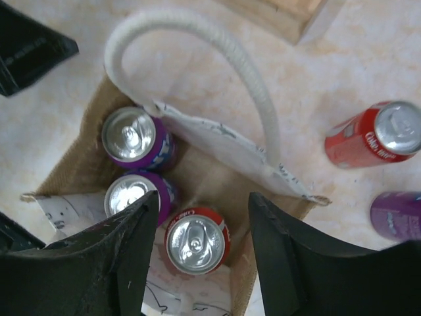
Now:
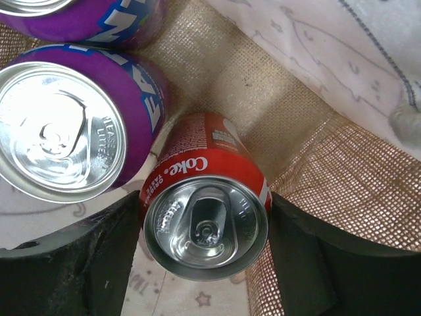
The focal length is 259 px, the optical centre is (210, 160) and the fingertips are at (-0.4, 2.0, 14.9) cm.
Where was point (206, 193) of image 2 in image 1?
[195, 224]
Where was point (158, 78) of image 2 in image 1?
[174, 184]
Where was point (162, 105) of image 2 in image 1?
[175, 194]
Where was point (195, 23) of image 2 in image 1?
[192, 158]
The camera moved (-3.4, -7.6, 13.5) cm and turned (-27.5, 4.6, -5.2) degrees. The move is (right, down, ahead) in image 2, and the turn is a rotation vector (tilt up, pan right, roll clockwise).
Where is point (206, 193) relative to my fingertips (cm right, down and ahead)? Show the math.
In image 1: (195, 224)
Lens distortion: small
Corrected for the turn = (195, 224) rotated by (27.5, -4.6, 5.2) degrees = (174, 95)
Disparity in y = 95 − 193 = -98 px
Pixels from centre = 95 − 160 = -65 px
Depth = (focal length × move down − pixels from centre × move ahead) ÷ disparity = (259 × (-7.6) − (-65) × 13.5) ÷ (-98) = (-1968.4 − (-877.5)) ÷ (-98) = -1090.9 ÷ (-98) = 11.1 cm
Right of the camera = (x − centre x) × depth ÷ focal length = (206 − 210) × 11.1 ÷ 259 = -0.2 cm
Down from the camera = (y − centre y) × depth ÷ focal length = (193 − 160) × 11.1 ÷ 259 = 1.4 cm
From the fingertips = (right, down, depth) − fingertips = (-0.2, 1.4, 11.1) − (-0.4, 2.0, 14.9) = (0.2, -0.6, -3.8) cm
Between the fingers? no
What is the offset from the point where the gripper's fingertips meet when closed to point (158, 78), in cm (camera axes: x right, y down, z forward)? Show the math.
In image 1: (174, 184)
Lens distortion: small
Corrected for the turn = (174, 184) rotated by (27.5, -4.6, 5.2) degrees = (152, 49)
Disparity in y = 49 − 78 = -29 px
Pixels from centre = 49 − 160 = -111 px
Depth = (focal length × move down − pixels from centre × move ahead) ÷ disparity = (259 × (-7.6) − (-111) × 13.5) ÷ (-29) = (-1968.4 − (-1498.5)) ÷ (-29) = -469.9 ÷ (-29) = 16.2 cm
Right of the camera = (x − centre x) × depth ÷ focal length = (158 − 210) × 16.2 ÷ 259 = -3.3 cm
Down from the camera = (y − centre y) × depth ÷ focal length = (78 − 160) × 16.2 ÷ 259 = -5.1 cm
From the fingertips = (right, down, depth) − fingertips = (-3.3, -5.1, 16.2) − (-0.4, 2.0, 14.9) = (-2.9, -7.1, 1.3) cm
Between the fingers? no
